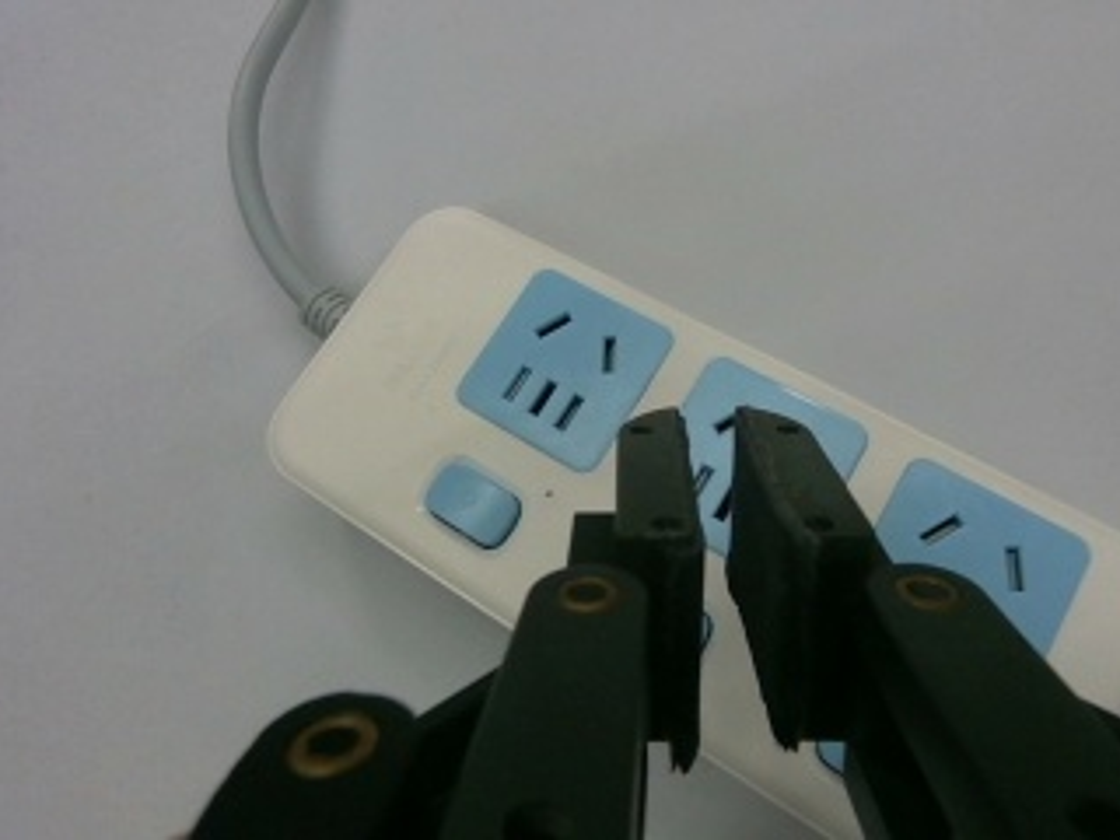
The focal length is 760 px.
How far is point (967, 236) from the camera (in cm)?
18.3
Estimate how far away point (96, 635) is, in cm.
17.8
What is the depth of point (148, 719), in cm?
17.0
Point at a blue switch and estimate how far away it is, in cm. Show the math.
Pixel: (474, 502)
Edge pixels: (434, 478), (513, 531)
Span in pixels = √((513 - 434)² + (531 - 478)²) = 95 px
Physical span ≈ 1.9 cm
Distance from the camera = focal length · physical span / span in pixels = 760 · 1.9 / 95 = 15.2 cm
